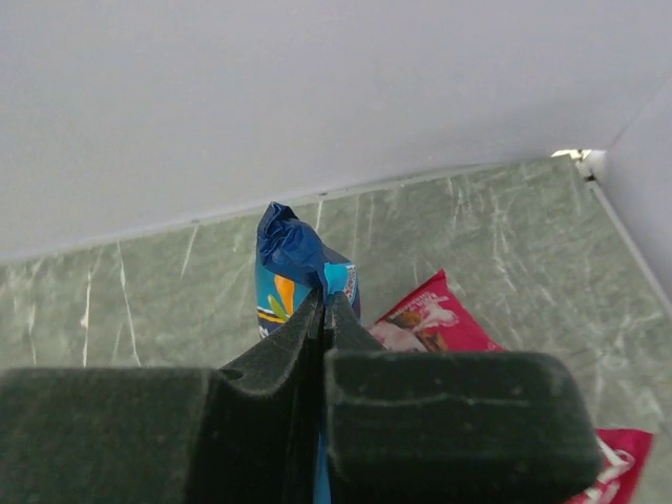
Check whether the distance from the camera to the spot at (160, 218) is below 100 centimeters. yes
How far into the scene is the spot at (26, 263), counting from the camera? 46.8 centimeters
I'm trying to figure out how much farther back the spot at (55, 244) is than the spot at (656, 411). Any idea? 7.7 centimeters
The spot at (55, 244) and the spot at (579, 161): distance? 64.9 centimeters
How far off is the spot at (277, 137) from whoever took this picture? 39.7 centimeters
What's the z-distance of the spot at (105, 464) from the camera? 2.9 centimeters
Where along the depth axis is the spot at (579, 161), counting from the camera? 53.4 centimeters
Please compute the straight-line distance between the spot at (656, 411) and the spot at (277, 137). 44.7 centimeters
